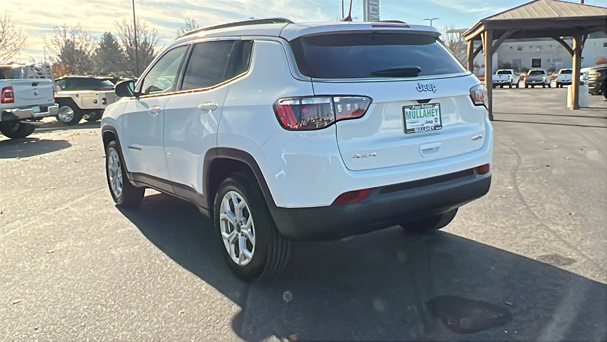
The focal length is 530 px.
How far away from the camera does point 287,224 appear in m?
3.33

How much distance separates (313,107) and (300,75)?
262mm

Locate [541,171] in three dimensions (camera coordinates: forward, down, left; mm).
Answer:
(7441, 13, -3374)

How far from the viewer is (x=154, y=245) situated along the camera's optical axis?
482 centimetres

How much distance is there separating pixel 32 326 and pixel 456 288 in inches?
110

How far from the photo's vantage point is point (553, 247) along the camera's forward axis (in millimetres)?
4340

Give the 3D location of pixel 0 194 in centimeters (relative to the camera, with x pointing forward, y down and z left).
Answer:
(736, 33, 424)

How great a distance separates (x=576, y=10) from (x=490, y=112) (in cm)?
439

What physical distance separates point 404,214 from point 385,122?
2.04 feet

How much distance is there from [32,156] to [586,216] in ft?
33.1

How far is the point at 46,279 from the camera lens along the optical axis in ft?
13.6

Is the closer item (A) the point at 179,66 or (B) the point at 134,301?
(B) the point at 134,301

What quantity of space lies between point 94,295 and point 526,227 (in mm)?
3786

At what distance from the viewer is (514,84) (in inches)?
1752

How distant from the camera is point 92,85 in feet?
60.2

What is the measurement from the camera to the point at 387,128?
3359mm

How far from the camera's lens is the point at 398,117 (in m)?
3.40

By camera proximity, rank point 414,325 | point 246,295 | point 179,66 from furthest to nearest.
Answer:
point 179,66, point 246,295, point 414,325

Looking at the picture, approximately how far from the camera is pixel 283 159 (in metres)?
3.26

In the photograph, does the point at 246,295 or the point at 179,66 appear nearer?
the point at 246,295

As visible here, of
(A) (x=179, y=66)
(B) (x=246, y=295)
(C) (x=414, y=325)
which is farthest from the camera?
(A) (x=179, y=66)

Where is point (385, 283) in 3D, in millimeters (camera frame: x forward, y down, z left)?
(3742, 798, -584)
